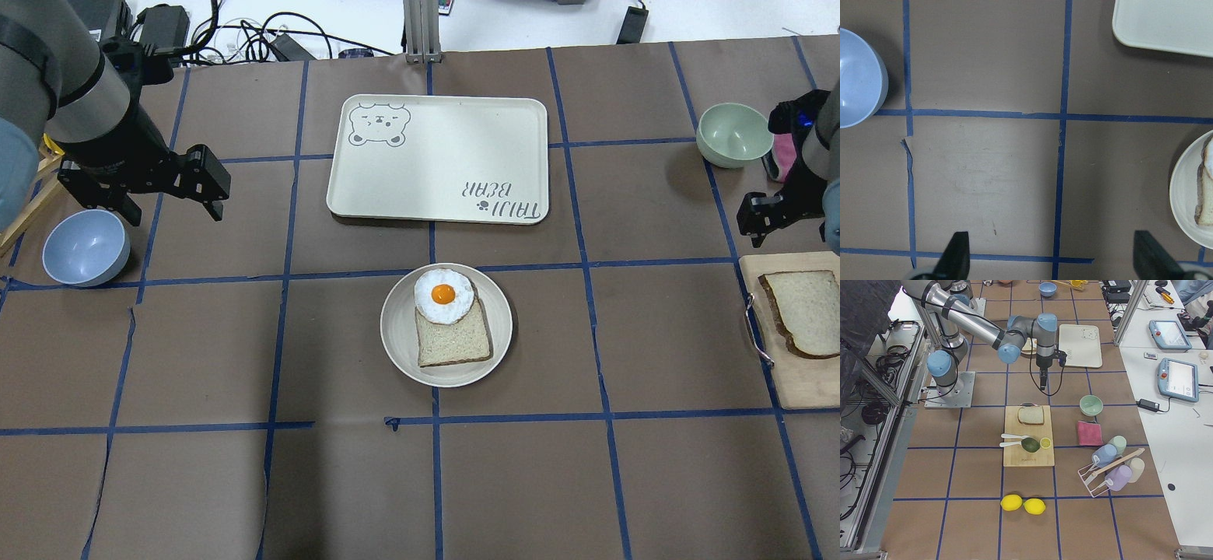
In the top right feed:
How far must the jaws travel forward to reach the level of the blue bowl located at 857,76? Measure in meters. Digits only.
0.269

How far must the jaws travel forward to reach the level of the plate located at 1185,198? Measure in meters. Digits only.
0.262

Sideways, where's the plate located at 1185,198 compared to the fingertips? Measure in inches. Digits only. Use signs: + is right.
+9.4

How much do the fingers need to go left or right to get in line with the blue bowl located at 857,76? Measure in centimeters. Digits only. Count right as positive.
-27.5

